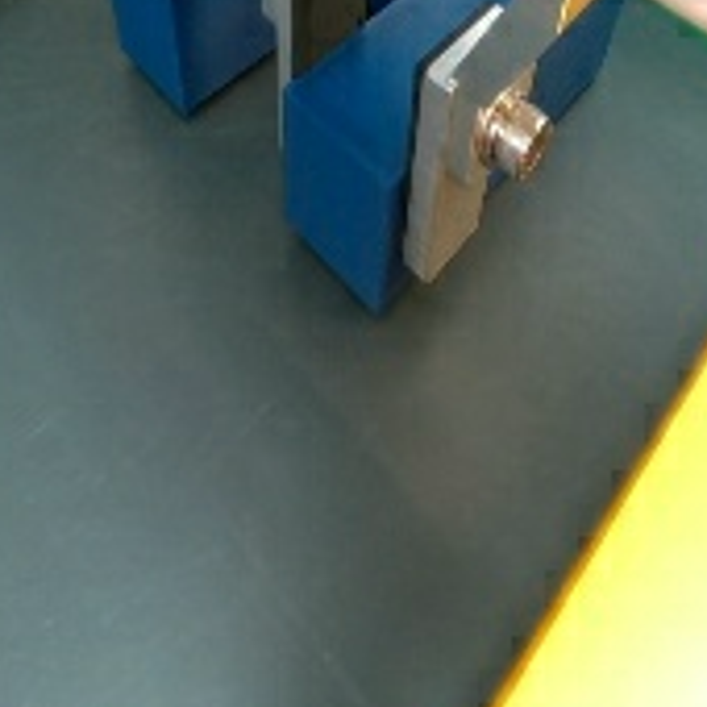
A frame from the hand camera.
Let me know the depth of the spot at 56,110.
175 millimeters

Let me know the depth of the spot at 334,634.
121 millimeters

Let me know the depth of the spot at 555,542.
132 millimeters

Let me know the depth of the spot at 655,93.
194 millimeters

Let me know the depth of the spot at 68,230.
157 millimeters

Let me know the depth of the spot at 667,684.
84 millimeters

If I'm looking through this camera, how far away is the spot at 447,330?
152 millimeters

